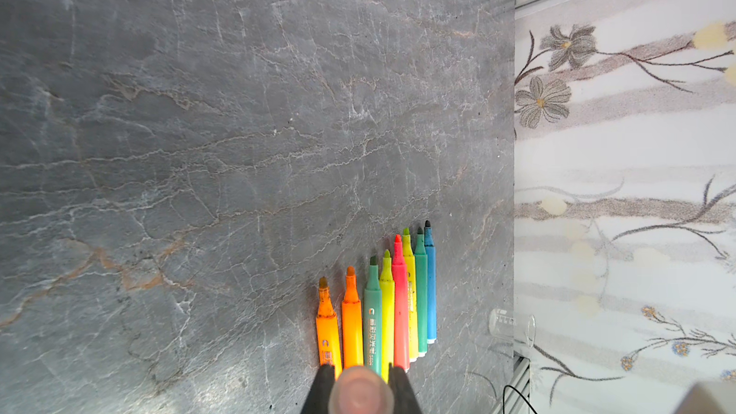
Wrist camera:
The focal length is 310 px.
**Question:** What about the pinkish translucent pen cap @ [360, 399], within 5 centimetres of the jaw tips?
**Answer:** yes

